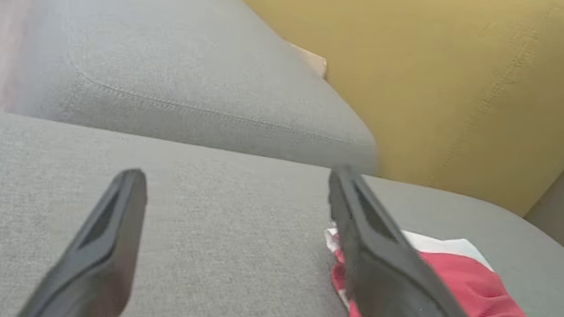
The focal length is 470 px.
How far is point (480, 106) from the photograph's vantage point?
755mm

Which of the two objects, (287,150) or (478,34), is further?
(478,34)

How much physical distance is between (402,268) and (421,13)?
87.7 cm

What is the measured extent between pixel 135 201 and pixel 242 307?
0.195 meters

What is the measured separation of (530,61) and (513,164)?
18.7 cm

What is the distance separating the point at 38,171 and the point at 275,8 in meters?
1.163

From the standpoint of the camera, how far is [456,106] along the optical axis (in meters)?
0.777

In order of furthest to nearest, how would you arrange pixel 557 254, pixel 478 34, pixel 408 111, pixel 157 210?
pixel 408 111 → pixel 478 34 → pixel 557 254 → pixel 157 210

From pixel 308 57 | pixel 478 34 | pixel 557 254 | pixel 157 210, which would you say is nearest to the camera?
pixel 157 210

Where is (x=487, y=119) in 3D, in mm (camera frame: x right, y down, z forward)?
(321, -62, 760)

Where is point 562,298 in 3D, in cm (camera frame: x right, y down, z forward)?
(28.1, 14.0, 49.4)

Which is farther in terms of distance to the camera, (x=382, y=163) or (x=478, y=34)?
(x=382, y=163)

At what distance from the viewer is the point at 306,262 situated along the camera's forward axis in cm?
33.8

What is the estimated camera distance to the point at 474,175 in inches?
32.07

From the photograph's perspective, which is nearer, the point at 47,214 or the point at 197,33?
the point at 47,214

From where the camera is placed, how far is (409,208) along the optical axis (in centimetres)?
52.4

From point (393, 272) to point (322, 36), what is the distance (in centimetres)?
109.2

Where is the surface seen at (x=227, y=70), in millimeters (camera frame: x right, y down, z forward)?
(-83, -134, 704)

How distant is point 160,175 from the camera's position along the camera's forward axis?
14.29 inches

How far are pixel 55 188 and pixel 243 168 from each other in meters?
0.187

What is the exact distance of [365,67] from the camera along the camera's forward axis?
96.5 cm

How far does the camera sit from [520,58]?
725 millimetres

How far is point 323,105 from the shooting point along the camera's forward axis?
800mm
